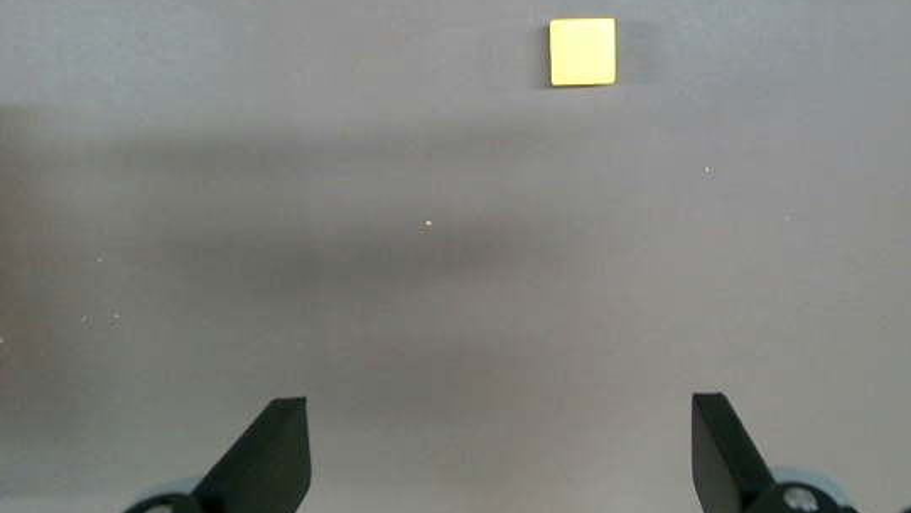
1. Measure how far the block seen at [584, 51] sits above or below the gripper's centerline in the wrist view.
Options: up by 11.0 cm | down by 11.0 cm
up by 11.0 cm
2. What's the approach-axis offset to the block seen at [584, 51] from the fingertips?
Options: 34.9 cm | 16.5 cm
34.9 cm
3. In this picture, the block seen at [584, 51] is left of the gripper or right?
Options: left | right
right
